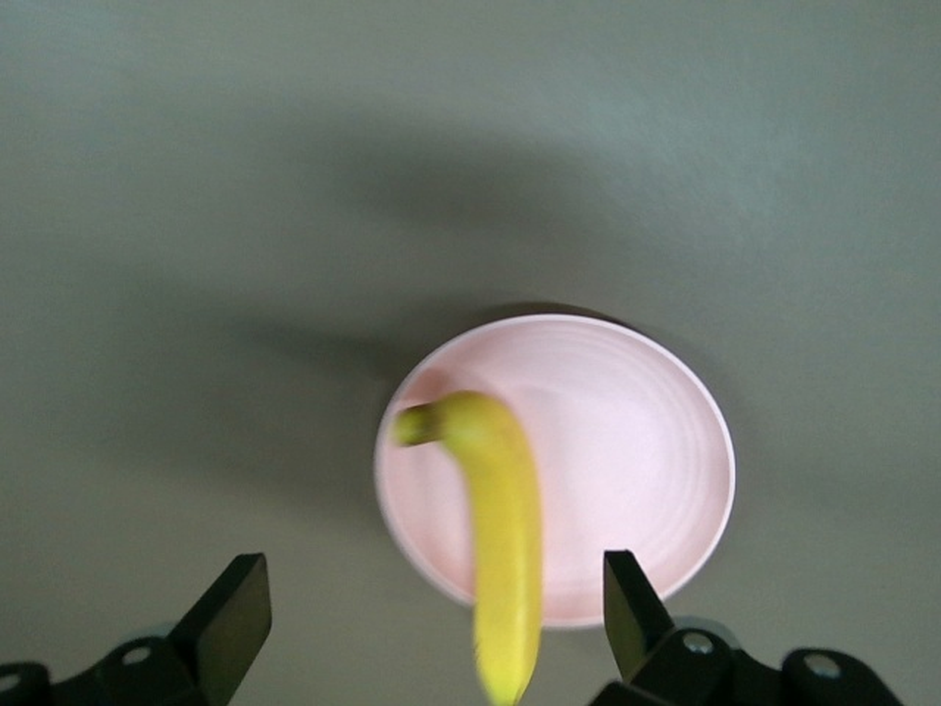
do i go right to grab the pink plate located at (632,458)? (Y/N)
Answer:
Y
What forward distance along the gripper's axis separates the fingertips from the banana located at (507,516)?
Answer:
Approx. 15.4 cm.
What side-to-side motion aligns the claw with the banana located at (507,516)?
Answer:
Close to 3.1 cm to the right.
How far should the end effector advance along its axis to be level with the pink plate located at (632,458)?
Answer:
16.5 cm forward.
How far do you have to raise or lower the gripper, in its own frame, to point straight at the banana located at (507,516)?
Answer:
It's 5.0 cm down in the gripper's frame.
